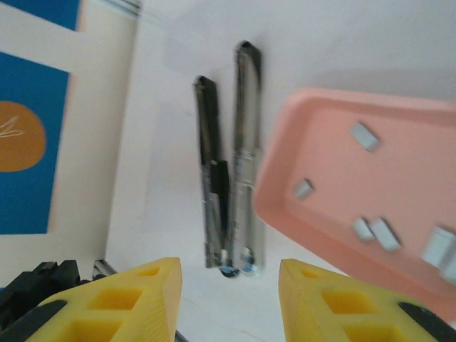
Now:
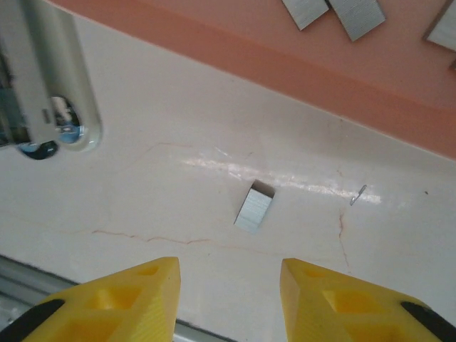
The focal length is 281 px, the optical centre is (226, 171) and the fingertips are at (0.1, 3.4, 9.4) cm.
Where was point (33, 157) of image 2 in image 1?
[225, 275]
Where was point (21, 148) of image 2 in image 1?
[221, 269]
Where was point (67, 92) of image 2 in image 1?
[252, 247]
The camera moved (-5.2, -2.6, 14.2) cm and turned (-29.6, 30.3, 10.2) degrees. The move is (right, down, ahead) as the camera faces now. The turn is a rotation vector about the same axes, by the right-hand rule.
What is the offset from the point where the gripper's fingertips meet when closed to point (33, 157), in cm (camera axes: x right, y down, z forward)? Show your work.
Same point in image 1: (225, 275)
Lens distortion: small, but the point shifts too little to triangulate reliably
Depth ≈ 18.5 cm
Right of the camera ≈ -12.9 cm
Down from the camera ≈ -0.9 cm
From the fingertips = (right, down, depth) - fingertips = (-12.9, -0.9, 18.5) - (0.1, 3.4, 9.4) = (-13.0, -4.3, 9.1) cm
Would closing now pinch that exact spot? no
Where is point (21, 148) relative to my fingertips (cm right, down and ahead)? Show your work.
Same point in image 1: (221, 269)
Lens distortion: too large to triangulate
Depth ≈ 18.3 cm
Right of the camera ≈ -13.6 cm
Down from the camera ≈ -1.5 cm
From the fingertips = (right, down, depth) - fingertips = (-13.6, -1.5, 18.3) - (0.1, 3.4, 9.4) = (-13.7, -4.9, 8.9) cm
Would closing now pinch that exact spot? no
